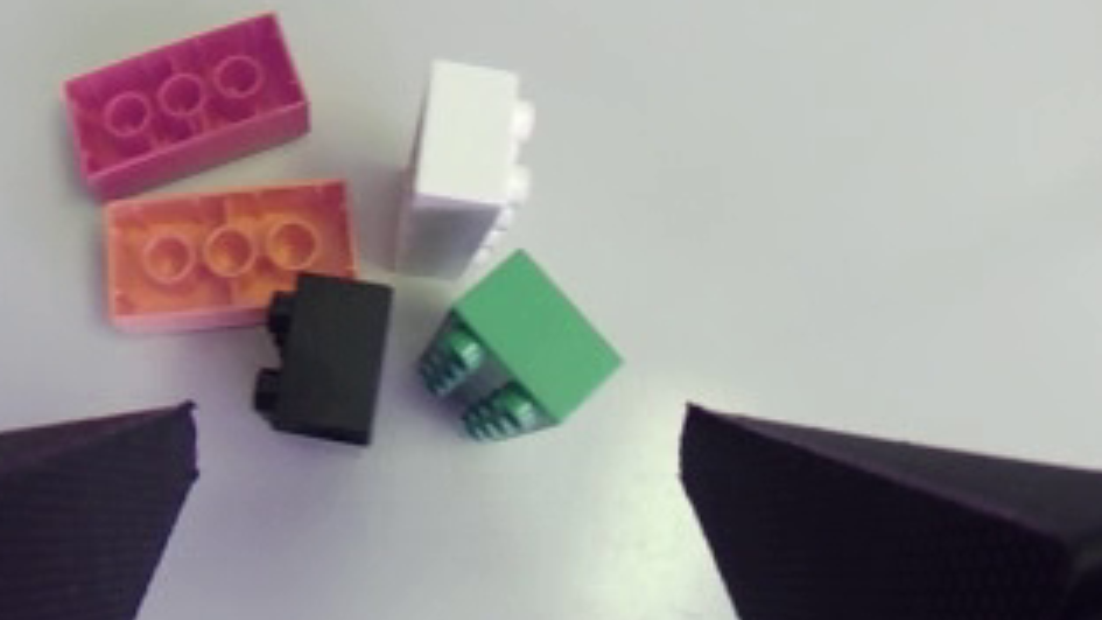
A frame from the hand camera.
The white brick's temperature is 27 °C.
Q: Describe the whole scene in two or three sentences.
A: Several toy building bricks in different colours lie on a pale, smooth surface. Some are upside down with their hollow undersides showing, while others rest on their sides or ends. Two dark gripper fingers reach in from the lower left and lower right.
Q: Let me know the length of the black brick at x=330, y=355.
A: Probably 3.1 cm.
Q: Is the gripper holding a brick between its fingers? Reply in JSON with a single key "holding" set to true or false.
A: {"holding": false}
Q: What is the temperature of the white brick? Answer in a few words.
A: 27 °C
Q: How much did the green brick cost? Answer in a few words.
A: Can't tell from the photo.
